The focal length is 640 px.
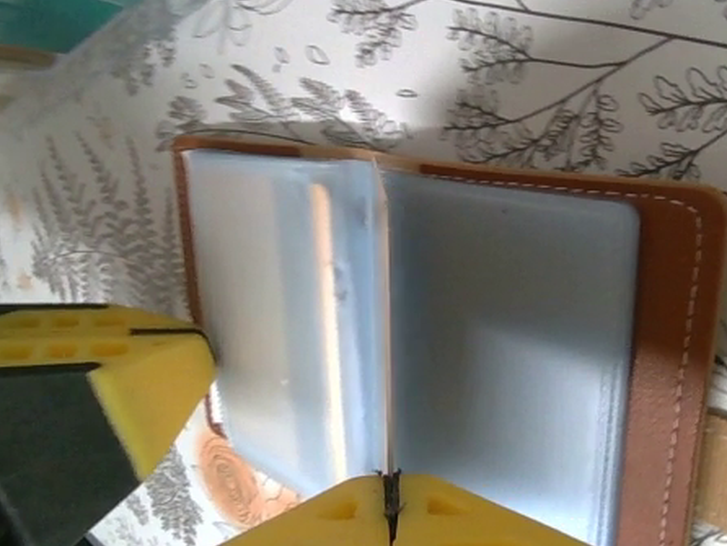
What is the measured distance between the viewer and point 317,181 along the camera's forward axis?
14.6 cm

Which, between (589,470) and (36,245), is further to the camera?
(36,245)

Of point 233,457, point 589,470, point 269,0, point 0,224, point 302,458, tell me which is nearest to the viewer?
point 589,470

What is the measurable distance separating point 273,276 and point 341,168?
0.130ft

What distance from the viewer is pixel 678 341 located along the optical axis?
0.103 meters

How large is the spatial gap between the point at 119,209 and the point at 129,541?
19.1 centimetres

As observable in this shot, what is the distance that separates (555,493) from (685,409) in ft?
0.108

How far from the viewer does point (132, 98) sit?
220mm

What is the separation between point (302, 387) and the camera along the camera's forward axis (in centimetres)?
17.2

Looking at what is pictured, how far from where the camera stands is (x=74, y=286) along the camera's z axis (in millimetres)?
300

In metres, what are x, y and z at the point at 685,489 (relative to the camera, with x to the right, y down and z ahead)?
(0.056, 0.038, 0.110)

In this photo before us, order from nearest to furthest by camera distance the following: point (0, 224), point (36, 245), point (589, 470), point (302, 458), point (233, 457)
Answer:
point (589, 470)
point (302, 458)
point (233, 457)
point (36, 245)
point (0, 224)

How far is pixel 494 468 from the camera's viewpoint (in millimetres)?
135

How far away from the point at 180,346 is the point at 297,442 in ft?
0.143

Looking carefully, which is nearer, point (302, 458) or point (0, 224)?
point (302, 458)

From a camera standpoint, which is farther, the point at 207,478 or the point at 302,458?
the point at 207,478

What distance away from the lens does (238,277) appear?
18.0 cm

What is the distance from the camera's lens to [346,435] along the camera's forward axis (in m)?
0.164

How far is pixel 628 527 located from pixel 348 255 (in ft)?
0.260

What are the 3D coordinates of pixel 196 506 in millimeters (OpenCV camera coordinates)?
(-69, 97, 267)

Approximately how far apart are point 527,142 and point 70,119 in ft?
0.674

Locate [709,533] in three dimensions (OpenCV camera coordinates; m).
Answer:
(0.064, 0.048, 0.115)

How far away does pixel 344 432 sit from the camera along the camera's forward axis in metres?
0.165
